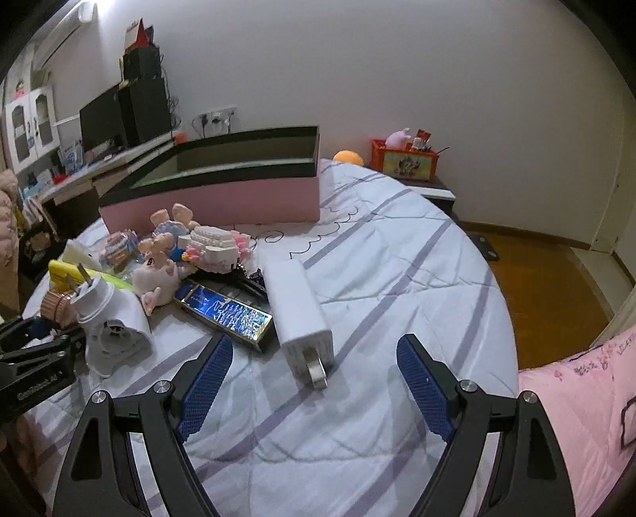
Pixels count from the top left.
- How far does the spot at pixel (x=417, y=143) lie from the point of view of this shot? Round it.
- 108 cm
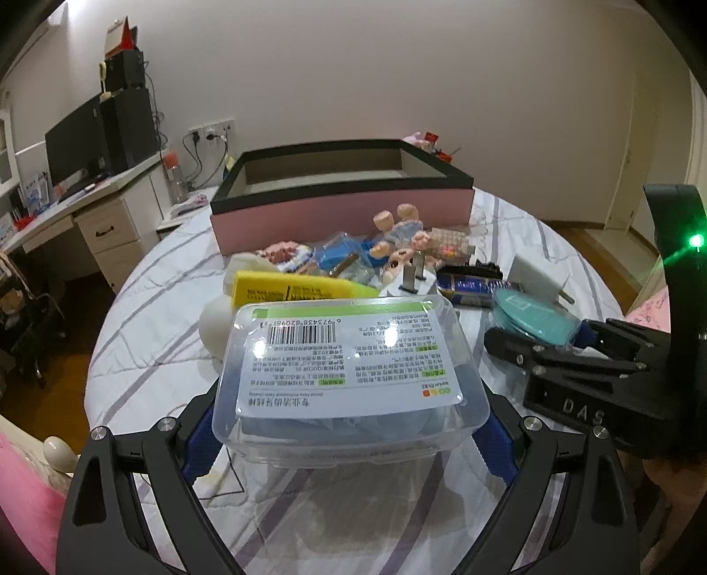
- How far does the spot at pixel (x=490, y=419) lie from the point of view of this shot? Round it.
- 7 cm
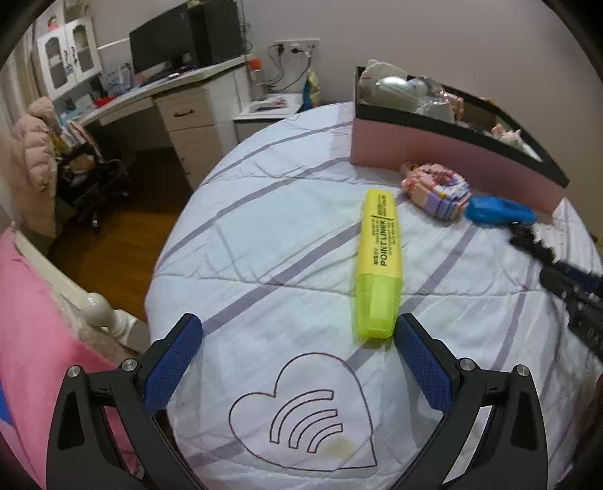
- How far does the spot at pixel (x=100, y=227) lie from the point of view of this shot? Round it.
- 120 cm
